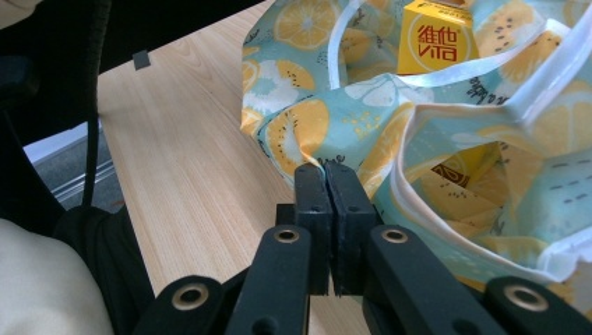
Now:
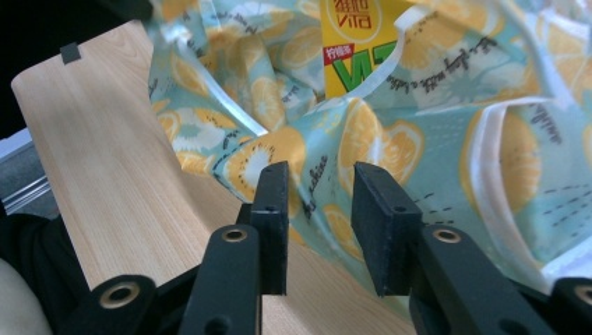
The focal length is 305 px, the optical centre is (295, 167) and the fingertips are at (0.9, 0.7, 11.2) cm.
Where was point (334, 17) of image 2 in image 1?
[415, 46]
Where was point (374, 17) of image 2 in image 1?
[462, 51]
